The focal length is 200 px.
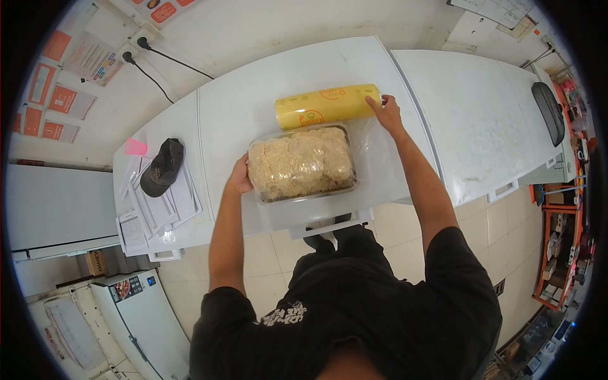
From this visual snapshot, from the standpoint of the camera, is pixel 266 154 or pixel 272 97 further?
pixel 272 97

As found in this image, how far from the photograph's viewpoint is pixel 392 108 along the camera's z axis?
0.46 meters

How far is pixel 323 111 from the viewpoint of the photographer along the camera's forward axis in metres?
0.52

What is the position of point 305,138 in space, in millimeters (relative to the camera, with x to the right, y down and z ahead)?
(3, -145, 483)

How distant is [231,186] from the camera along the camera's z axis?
497mm

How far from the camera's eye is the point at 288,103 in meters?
0.52

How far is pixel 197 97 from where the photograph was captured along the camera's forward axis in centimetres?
68.4

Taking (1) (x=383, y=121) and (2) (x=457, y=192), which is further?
(2) (x=457, y=192)

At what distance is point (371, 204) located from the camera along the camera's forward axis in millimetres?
597

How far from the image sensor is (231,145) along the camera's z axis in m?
0.65

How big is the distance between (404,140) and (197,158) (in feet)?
2.33

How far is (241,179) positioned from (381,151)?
433mm

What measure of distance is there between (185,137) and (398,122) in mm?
786

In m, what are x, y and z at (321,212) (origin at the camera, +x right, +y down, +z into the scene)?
(0.052, 0.053, 0.598)

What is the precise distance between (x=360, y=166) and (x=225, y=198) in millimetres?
406

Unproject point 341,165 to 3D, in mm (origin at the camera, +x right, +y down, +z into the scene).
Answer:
(96, -76, 485)

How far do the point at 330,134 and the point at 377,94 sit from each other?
19.3 centimetres

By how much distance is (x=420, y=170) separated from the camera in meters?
0.37

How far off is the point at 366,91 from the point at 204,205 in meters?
0.68

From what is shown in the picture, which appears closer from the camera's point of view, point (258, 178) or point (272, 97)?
point (258, 178)

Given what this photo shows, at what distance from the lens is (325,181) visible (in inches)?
21.67
